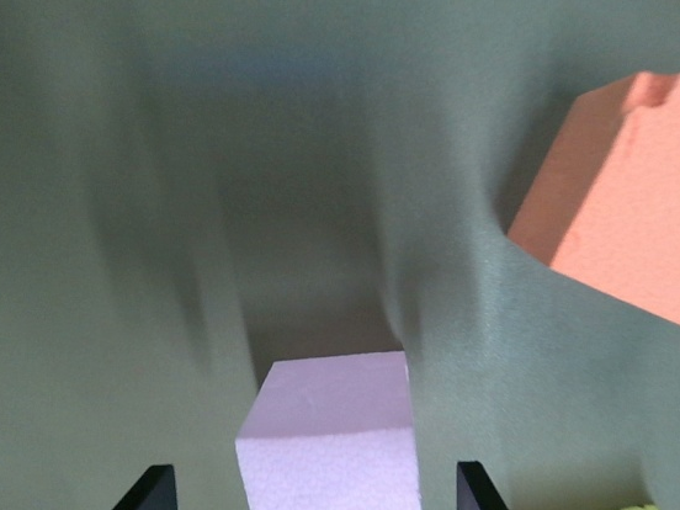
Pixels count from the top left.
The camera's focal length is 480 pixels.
Operator: If the image were flipped so that left becomes right, which side of the orange block at <641, 226> would the pink block at <335, 478> be on, right or left?
A. left
B. right
Robot: B
Operator: After applying np.flipud to the image, which would appear higher, the orange block at <641, 226> or the pink block at <335, 478>?
A. the pink block
B. the orange block
Robot: A
Operator: Does moving the pink block at <335, 478> a short way to the left in the image take it farther from the orange block at <641, 226>?
A. no
B. yes
Robot: B
